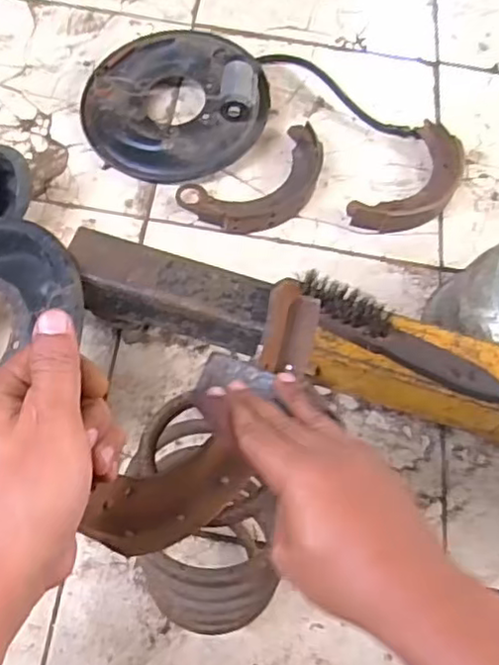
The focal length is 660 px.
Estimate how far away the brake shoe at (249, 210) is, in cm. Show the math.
Edge pixels: (180, 207), (316, 134)
Physical size across the line of sight: about 21.7 cm
Size in the image = sqrt((316 - 180)^2 + (207 - 134)^2) = 154 px
Distance from the camera = focal length * physical size / size in the image = 660 * 21.7 / 154 = 93.0 cm
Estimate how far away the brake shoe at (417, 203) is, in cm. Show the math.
Edge pixels: (444, 126), (352, 226)
Physical size across the line of sight: about 19.2 cm
Size in the image = sqrt((444 - 352)^2 + (226 - 126)^2) = 136 px
Distance from the camera = focal length * physical size / size in the image = 660 * 19.2 / 136 = 93.2 cm
